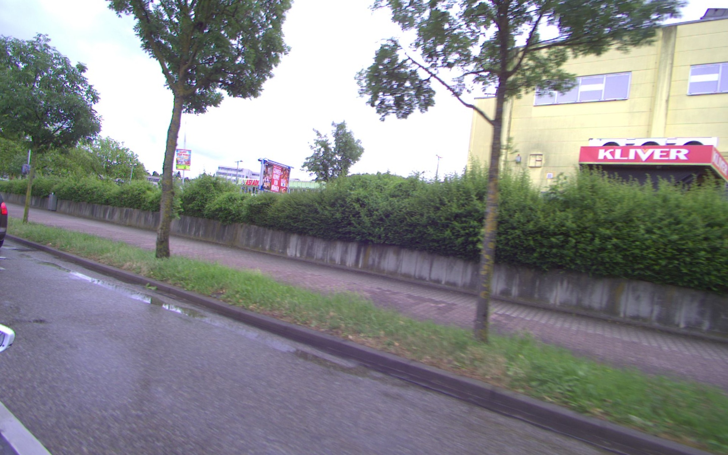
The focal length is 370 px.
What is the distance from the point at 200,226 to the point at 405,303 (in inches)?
504

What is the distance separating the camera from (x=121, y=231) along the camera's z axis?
17.1 m

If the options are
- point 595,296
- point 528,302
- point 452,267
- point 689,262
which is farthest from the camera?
point 452,267

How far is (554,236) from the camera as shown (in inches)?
366

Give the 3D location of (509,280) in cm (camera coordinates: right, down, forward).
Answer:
(393, 113, 1022)

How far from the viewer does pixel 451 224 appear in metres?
10.7

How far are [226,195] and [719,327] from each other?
649 inches

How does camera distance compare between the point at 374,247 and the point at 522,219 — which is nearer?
the point at 522,219

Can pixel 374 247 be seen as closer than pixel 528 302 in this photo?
No

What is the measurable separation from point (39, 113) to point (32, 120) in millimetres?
690

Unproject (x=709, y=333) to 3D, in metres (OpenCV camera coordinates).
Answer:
(7.39, 1.98, 8.04)

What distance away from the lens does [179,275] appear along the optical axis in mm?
7546

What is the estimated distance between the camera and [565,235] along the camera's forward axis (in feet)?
30.1

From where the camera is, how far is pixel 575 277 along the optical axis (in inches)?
371

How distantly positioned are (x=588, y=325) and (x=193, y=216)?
53.6 ft

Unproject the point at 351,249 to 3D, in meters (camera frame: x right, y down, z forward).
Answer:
(-0.49, 0.39, 12.97)

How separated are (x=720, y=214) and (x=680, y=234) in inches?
38.3

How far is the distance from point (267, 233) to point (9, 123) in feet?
29.6

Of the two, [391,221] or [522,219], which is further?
[391,221]

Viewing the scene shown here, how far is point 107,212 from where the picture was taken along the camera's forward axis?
22024 millimetres

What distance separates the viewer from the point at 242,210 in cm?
1604

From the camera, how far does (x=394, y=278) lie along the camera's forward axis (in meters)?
11.7

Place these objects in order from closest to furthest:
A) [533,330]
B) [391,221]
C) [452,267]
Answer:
1. [533,330]
2. [452,267]
3. [391,221]
